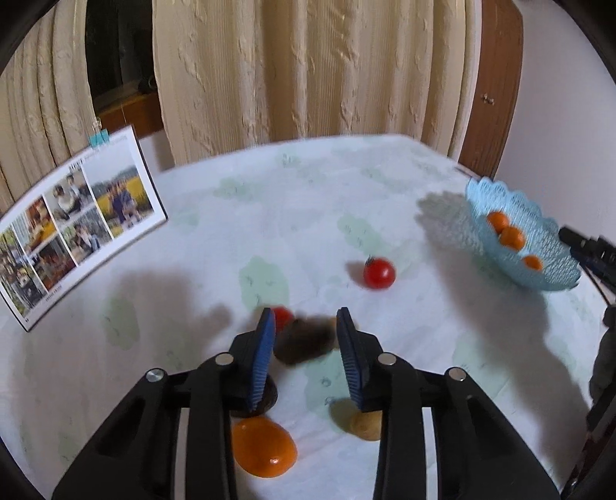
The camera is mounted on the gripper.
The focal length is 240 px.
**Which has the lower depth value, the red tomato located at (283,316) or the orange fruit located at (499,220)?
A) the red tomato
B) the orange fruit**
A) the red tomato

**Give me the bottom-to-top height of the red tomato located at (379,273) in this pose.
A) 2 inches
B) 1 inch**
B) 1 inch

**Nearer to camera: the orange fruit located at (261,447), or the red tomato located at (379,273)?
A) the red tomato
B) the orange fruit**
B) the orange fruit

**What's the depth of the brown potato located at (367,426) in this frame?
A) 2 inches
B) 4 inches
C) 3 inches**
B) 4 inches

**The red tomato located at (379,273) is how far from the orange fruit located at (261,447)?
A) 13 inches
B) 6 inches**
B) 6 inches

